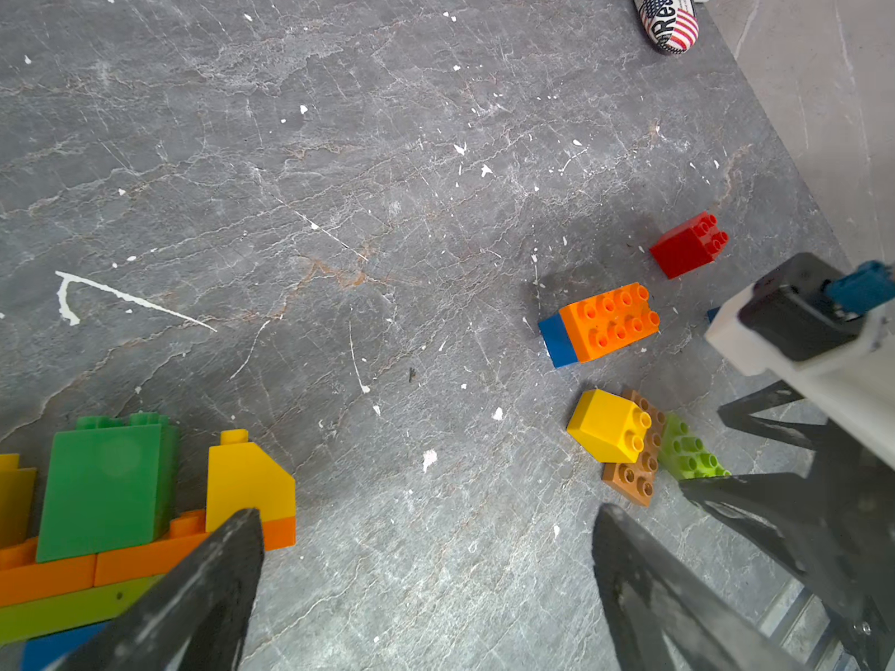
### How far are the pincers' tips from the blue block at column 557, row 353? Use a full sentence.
The straight-line distance between the gripper tips and the blue block at column 557, row 353 is 0.178 meters.

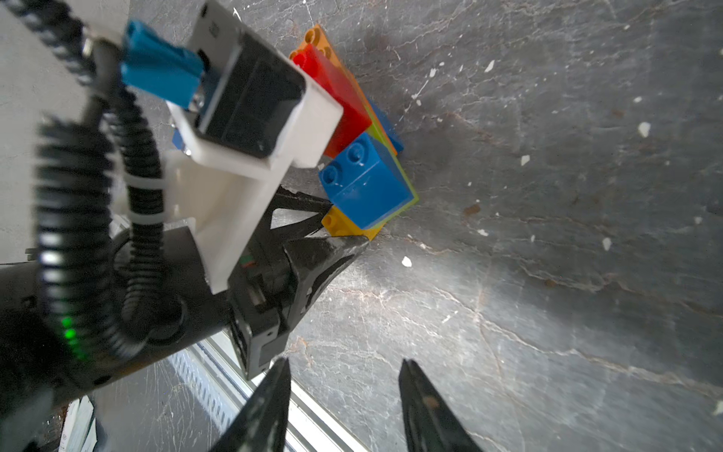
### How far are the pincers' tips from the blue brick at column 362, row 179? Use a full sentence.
The straight-line distance between the gripper tips and the blue brick at column 362, row 179 is 0.077 meters.

